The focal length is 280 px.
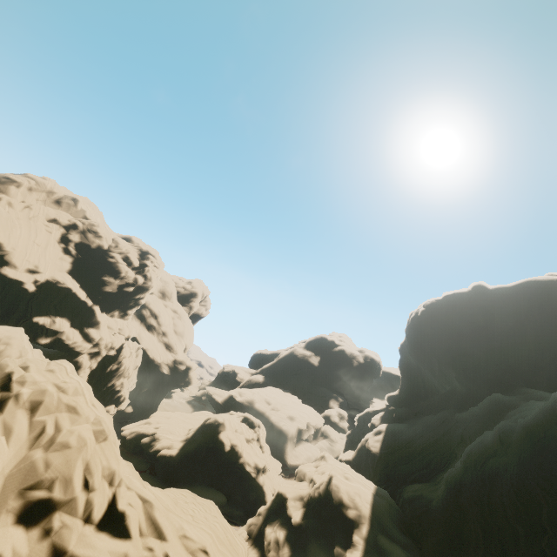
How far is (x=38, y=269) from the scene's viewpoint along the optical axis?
44781 mm

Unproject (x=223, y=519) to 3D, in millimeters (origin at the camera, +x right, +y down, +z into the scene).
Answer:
(-3121, 13589, 15727)

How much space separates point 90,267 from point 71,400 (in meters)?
49.1

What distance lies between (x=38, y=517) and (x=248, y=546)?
2988 cm

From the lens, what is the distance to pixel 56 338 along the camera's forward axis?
148ft

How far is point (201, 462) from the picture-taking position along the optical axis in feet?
138

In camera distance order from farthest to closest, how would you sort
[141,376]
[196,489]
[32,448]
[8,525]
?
1. [141,376]
2. [196,489]
3. [32,448]
4. [8,525]

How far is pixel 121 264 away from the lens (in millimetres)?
57188

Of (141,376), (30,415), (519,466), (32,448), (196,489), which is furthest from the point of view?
(141,376)

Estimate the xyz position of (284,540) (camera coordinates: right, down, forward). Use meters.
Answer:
(0.60, 27.82, 29.53)

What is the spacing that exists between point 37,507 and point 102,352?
1789 inches

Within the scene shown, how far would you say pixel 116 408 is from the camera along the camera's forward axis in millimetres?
55688

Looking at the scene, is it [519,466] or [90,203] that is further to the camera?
[90,203]

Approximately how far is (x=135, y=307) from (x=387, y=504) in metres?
55.7

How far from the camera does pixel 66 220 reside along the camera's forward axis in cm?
5344

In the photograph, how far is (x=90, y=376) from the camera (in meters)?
48.5

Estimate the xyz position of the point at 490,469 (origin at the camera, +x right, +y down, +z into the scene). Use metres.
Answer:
(18.96, 17.09, 24.92)

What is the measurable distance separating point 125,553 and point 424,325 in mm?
52888

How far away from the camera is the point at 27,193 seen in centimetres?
4988

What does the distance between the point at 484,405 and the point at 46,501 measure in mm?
44295

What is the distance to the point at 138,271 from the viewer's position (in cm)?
6038

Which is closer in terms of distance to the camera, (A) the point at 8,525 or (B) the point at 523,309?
(A) the point at 8,525

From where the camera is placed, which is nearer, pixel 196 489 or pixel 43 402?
pixel 43 402
